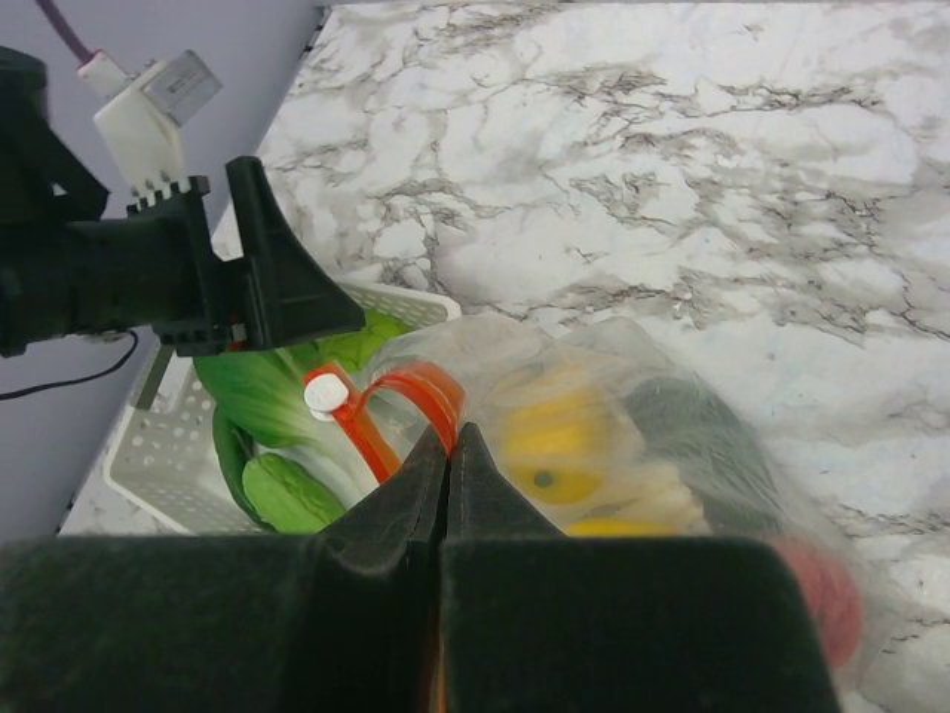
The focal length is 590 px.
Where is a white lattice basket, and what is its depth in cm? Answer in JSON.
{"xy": [164, 461], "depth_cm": 54.8}
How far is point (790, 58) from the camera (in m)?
0.396
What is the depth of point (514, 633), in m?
0.030
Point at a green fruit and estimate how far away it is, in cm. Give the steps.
Position in the image: (282, 490)
Opposite edges: (267, 520), (307, 474)
Apparent span = √((307 − 267)² + (520 − 474)²) = 61 px
True span ≈ 4.4 cm
Depth = focal length × true span ÷ apparent span = 590 × 4.4 ÷ 61 = 42.6 cm
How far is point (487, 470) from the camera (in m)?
0.109
